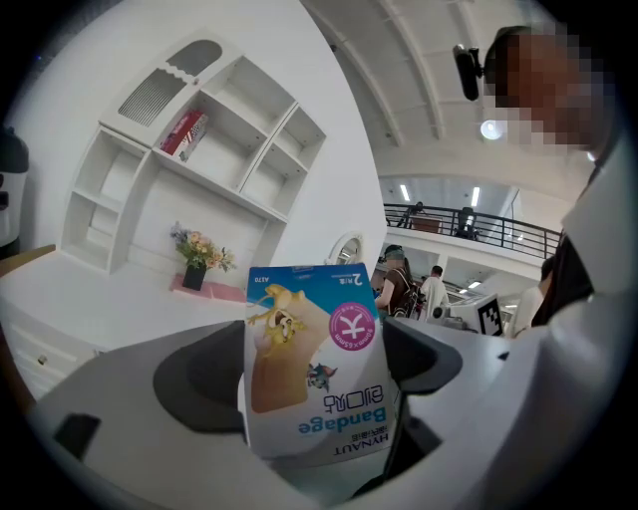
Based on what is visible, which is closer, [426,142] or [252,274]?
[252,274]

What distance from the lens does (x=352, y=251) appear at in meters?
1.75

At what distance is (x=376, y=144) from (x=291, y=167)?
5777mm

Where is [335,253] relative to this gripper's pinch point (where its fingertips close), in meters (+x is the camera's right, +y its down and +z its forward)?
(0.168, -0.036, 1.364)

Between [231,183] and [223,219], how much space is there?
0.21m

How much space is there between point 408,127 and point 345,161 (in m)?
5.11

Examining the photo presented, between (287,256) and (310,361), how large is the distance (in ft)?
3.50

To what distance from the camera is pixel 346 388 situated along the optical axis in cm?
7.1

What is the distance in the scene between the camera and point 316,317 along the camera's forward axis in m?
0.09

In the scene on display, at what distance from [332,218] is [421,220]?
3.94 meters

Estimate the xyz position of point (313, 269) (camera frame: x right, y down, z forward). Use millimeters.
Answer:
(-3, 13, 105)

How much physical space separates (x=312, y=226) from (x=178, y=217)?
923 mm

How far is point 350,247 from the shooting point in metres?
1.70

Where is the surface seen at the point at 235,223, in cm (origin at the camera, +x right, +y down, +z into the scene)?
(-48.5, -16.8, 82.1)

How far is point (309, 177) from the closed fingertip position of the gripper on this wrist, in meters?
0.85

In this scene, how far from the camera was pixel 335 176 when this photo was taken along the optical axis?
129.0 centimetres

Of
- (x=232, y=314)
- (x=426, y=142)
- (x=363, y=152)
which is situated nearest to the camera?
(x=232, y=314)

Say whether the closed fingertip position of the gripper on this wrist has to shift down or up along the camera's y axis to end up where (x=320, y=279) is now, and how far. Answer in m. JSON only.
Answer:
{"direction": "up", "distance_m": 0.034}

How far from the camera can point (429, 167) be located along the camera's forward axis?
3.73 m

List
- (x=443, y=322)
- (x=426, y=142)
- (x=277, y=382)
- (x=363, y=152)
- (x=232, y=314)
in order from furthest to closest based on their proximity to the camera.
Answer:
(x=426, y=142) → (x=363, y=152) → (x=232, y=314) → (x=443, y=322) → (x=277, y=382)

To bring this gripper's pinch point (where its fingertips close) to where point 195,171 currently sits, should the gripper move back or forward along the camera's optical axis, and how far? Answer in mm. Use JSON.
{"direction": "forward", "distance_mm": 341}

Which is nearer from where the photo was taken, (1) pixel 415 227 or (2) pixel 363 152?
(2) pixel 363 152

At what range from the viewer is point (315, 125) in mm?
751

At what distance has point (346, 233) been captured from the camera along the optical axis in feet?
5.18

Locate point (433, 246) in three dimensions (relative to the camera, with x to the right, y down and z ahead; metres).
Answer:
(2.982, -0.135, 3.326)

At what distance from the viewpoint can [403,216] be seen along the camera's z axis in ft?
13.85

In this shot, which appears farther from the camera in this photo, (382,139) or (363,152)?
(382,139)
